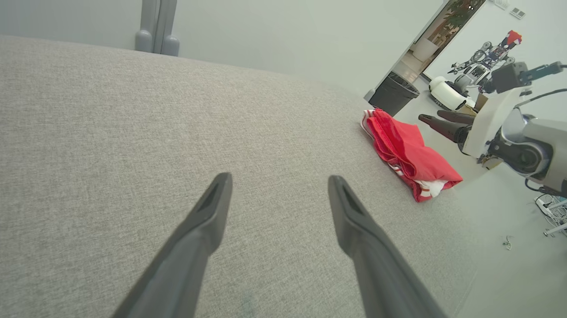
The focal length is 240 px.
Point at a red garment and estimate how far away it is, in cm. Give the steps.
Pixel: (402, 150)
Edges: (370, 111), (431, 180)
Apparent size = sqrt((431 - 370)^2 + (180 - 111)^2) = 92 px
Physical size ≈ 15.5 cm
Distance from the camera = focal length * physical size / apparent size = 240 * 15.5 / 92 = 40.4 cm
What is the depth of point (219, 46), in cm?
72.9
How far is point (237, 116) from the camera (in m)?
0.296
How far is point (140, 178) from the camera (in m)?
0.186
